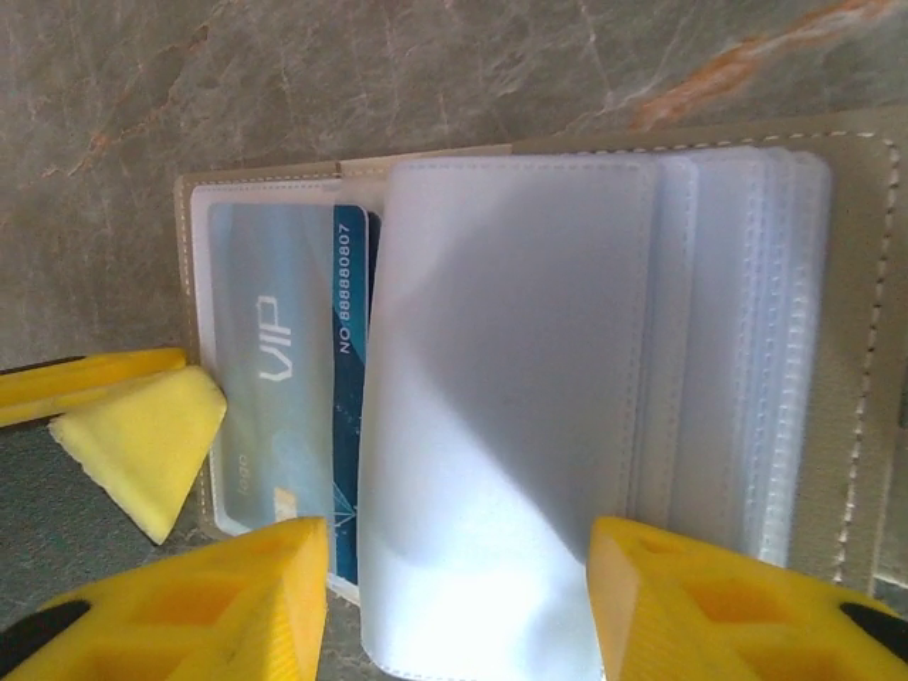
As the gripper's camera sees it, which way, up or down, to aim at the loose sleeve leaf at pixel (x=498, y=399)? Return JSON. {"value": "up"}
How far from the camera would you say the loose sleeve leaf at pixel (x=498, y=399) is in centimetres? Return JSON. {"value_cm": 9.2}
